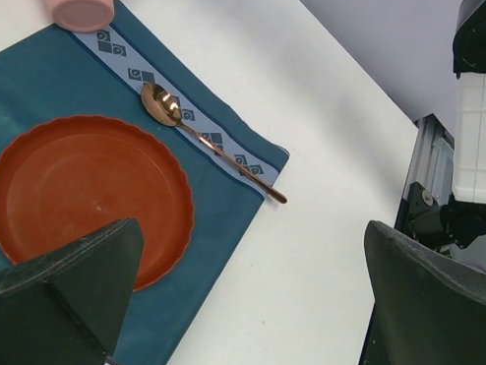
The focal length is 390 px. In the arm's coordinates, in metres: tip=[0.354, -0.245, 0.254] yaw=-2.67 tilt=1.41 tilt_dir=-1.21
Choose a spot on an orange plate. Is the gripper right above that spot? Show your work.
Orange plate: pixel (76, 174)
Going straight down, the gripper lands at: (101, 310)
Gap right in the image ≈ -0.047 m
Gap up in the image ≈ 0.116 m
Image right, in the arm's axes = (cos(yaw), sin(yaw)) = (cos(-2.67), sin(-2.67)) = (-0.891, -0.454)
Image up, in the arm's axes = (-sin(yaw), cos(yaw)) = (0.454, -0.891)
Move = gap right * image right + gap up * image up = -0.047 * (-0.891, -0.454) + 0.116 * (0.454, -0.891) = (0.095, -0.082) m
Target = tip + move = (0.354, -0.245) + (0.095, -0.082) = (0.449, -0.327) m
Distance to move = sqrt(0.095^2 + (-0.082)^2) = 0.125 m
Lined up (within 0.02 m)? 0.125 >= 0.02, so no
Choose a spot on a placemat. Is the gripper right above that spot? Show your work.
Placemat: pixel (58, 74)
Going straight down, the gripper lands at: (101, 310)
Gap right in the image ≈ -0.088 m
Gap up in the image ≈ 0.220 m
Image right, in the arm's axes = (cos(yaw), sin(yaw)) = (cos(-2.67), sin(-2.67)) = (-0.891, -0.454)
Image up, in the arm's axes = (-sin(yaw), cos(yaw)) = (0.454, -0.891)
Move = gap right * image right + gap up * image up = -0.088 * (-0.891, -0.454) + 0.220 * (0.454, -0.891) = (0.178, -0.156) m
Target = tip + move = (0.354, -0.245) + (0.178, -0.156) = (0.532, -0.401) m
Distance to move = sqrt(0.178^2 + (-0.156)^2) = 0.237 m
Lined up (within 0.02 m)? 0.237 >= 0.02, so no
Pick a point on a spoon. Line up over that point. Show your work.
Spoon: pixel (161, 105)
Going straight down, the gripper lands at: (101, 310)
Gap right in the image ≈ 0.016 m
Gap up in the image ≈ 0.215 m
Image right, in the arm's axes = (cos(yaw), sin(yaw)) = (cos(-2.67), sin(-2.67)) = (-0.891, -0.454)
Image up, in the arm's axes = (-sin(yaw), cos(yaw)) = (0.454, -0.891)
Move = gap right * image right + gap up * image up = 0.016 * (-0.891, -0.454) + 0.215 * (0.454, -0.891) = (0.083, -0.199) m
Target = tip + move = (0.354, -0.245) + (0.083, -0.199) = (0.437, -0.444) m
Distance to move = sqrt(0.083^2 + (-0.199)^2) = 0.216 m
Already lined up (within 0.02 m)? 0.216 >= 0.02, so no
